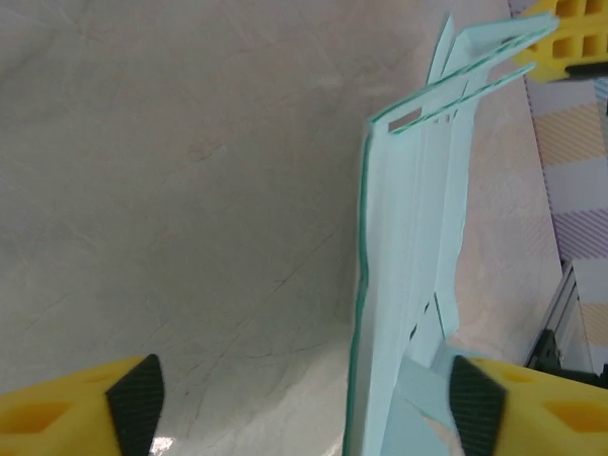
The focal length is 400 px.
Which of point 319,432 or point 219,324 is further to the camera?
point 319,432

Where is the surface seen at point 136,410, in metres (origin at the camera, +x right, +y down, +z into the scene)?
(-0.034, 0.037, 0.080)

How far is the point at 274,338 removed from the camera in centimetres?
21.5

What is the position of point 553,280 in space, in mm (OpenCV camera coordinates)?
(393, 82, 622)

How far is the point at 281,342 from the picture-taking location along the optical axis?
219 millimetres

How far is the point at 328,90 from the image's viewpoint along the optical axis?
0.27m

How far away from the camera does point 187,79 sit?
0.630 ft

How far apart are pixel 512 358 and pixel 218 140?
434 mm

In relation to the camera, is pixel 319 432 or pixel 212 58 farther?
pixel 319 432

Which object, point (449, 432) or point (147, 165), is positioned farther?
point (449, 432)

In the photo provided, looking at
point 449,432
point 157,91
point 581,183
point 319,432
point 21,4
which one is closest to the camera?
point 21,4

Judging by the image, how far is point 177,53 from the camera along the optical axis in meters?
0.19

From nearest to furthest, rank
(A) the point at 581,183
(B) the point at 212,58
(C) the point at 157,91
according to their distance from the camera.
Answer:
(C) the point at 157,91 → (B) the point at 212,58 → (A) the point at 581,183

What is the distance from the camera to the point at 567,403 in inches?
2.75

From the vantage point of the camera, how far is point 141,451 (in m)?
0.08

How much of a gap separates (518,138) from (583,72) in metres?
0.38

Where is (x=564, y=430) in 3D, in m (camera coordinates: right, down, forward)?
(0.040, 0.031, 0.061)

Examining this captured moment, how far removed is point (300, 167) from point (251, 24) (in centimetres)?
8.5

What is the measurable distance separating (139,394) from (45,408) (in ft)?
0.06

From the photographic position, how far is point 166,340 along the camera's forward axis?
173 mm

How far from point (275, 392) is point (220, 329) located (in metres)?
0.05

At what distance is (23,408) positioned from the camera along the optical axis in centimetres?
6.9

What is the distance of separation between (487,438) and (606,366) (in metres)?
0.51
